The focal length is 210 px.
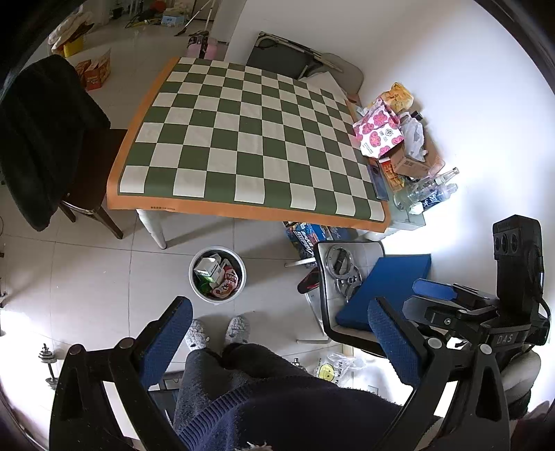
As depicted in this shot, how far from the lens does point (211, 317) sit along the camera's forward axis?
1032 millimetres

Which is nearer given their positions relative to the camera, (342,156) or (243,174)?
(243,174)

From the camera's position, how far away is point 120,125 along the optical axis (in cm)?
109.8

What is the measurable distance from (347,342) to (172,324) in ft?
2.570

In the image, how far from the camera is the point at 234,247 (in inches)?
47.37

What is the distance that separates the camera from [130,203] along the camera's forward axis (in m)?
0.418

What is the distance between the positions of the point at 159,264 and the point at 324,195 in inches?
35.94

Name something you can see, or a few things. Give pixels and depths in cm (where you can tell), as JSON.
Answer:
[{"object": "pink floral bag", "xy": [378, 132], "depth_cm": 68.2}, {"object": "round white trash bin", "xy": [194, 278], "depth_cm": 84.8}, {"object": "green-and-white checkered table", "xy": [250, 146], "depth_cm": 56.0}, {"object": "blue cushion", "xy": [389, 288], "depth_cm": 78.8}, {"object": "black coat", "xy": [38, 139]}]

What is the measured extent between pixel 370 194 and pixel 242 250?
78.2 cm

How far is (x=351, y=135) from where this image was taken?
79.0cm

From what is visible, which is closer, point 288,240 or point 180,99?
point 180,99

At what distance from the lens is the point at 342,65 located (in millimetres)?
1125

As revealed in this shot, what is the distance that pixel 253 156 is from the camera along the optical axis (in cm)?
55.2

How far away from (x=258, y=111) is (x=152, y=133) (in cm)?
35.1

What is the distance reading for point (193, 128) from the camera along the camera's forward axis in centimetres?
50.8

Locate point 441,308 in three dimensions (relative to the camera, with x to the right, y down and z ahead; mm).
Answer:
(119, 54, 116)

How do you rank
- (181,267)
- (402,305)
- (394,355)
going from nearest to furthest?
(394,355) → (402,305) → (181,267)

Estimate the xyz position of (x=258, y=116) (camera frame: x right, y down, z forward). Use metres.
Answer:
(-0.067, -0.392, 0.616)
